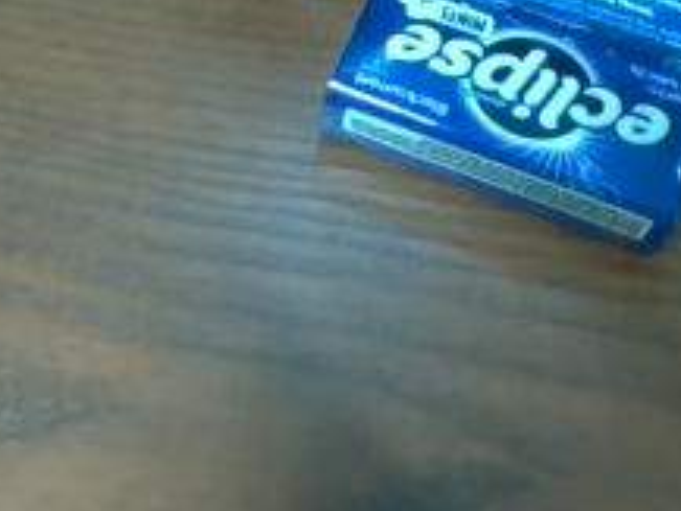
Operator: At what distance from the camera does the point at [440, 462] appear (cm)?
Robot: 20.1 centimeters
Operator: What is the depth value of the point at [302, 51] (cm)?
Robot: 24.0 centimeters
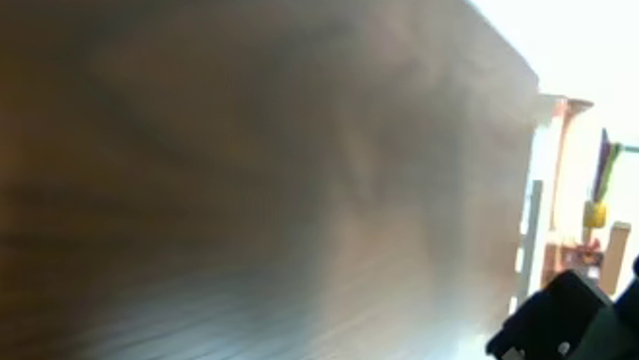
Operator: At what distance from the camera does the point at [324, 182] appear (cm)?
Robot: 31.3 centimeters
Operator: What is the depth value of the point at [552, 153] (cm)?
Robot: 125.3 centimeters
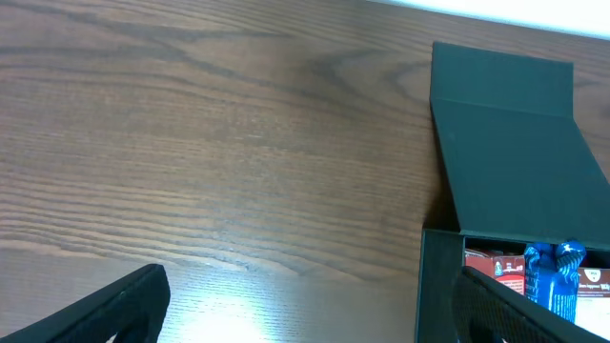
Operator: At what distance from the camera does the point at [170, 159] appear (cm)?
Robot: 35.8 centimeters
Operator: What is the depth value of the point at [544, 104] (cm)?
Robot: 41.0 centimeters
